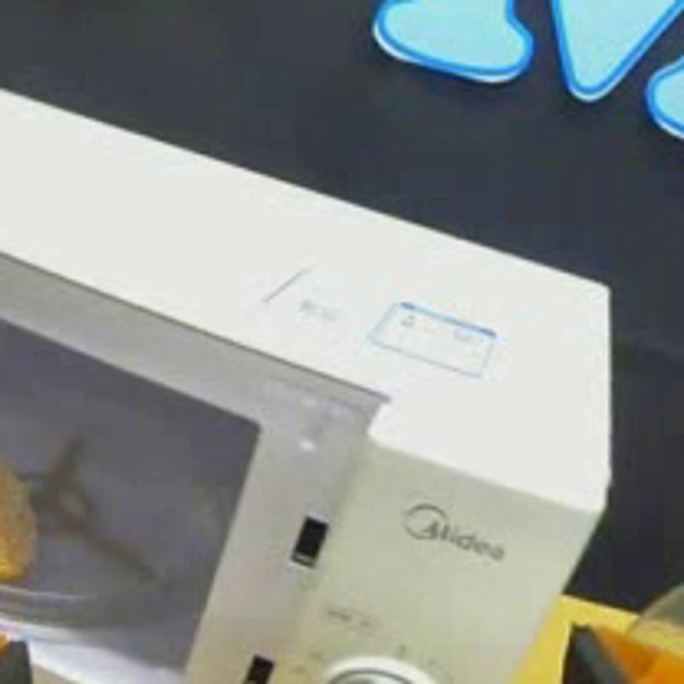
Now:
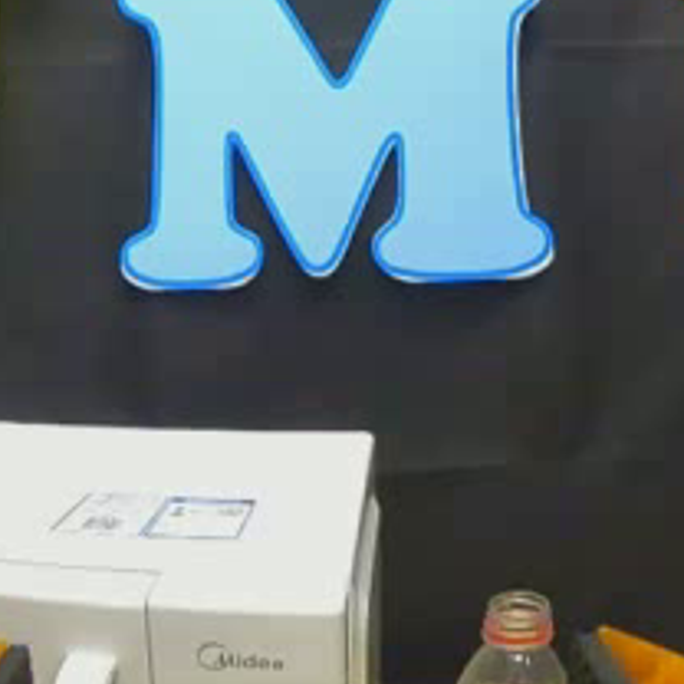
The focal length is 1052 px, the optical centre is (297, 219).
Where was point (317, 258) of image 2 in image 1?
[587, 78]
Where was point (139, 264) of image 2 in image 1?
[395, 28]
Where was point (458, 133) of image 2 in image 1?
out of view
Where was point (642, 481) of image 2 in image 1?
out of view
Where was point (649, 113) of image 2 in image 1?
out of view
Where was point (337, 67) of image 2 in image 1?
out of view
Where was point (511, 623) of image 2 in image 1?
out of view
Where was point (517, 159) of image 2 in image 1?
out of view
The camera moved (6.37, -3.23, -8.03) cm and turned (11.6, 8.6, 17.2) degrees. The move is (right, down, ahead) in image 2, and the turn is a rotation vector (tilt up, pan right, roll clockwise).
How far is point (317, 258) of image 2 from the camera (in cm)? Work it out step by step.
Same point in image 1: (587, 78)
Lens distortion: too large to triangulate
Estimated depth ≈ 81.7 cm
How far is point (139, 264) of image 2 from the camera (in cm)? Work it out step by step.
Same point in image 1: (395, 28)
Lens distortion: too large to triangulate
Estimated depth ≈ 82.5 cm
